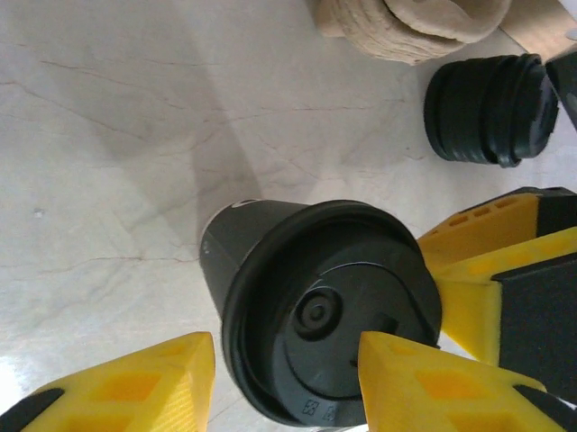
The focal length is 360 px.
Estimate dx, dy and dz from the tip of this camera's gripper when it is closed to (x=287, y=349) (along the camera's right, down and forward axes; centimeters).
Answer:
(0.0, 0.6, 1.6)

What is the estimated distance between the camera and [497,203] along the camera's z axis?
180 millimetres

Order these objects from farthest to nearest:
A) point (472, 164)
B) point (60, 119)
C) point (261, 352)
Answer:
point (472, 164), point (60, 119), point (261, 352)

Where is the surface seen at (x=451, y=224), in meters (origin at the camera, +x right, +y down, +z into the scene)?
(0.089, 0.004, 0.186)

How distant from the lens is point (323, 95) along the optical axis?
25.2 centimetres

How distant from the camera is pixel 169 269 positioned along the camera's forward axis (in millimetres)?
210

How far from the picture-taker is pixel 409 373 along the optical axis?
6.8 centimetres

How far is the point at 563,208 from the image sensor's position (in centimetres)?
16.1

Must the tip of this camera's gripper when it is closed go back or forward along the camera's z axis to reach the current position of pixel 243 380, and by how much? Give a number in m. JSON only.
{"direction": "forward", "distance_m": 0.019}

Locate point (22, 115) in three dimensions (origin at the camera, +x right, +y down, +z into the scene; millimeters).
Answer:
(-122, -48, 165)

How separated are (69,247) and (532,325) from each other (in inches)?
8.05

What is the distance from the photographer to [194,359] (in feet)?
0.246

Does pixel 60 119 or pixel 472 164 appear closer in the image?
pixel 60 119

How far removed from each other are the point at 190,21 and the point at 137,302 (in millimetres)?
163

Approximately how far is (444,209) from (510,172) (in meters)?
0.124

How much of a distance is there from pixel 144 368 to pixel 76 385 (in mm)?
12

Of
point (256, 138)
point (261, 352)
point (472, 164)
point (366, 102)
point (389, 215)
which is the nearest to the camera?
point (261, 352)

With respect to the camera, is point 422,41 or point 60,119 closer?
point 60,119

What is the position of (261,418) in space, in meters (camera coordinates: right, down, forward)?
(-0.017, 0.149, 0.259)

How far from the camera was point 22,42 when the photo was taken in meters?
0.161

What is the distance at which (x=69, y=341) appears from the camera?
0.187m

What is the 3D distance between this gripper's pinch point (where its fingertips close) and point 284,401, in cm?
2.9

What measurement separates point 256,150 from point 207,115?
3.8 centimetres

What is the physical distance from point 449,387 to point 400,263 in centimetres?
5.9

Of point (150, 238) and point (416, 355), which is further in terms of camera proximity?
point (150, 238)

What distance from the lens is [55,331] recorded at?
0.183 metres

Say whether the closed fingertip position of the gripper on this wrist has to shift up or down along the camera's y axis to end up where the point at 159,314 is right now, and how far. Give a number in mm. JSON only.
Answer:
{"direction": "down", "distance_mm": 23}
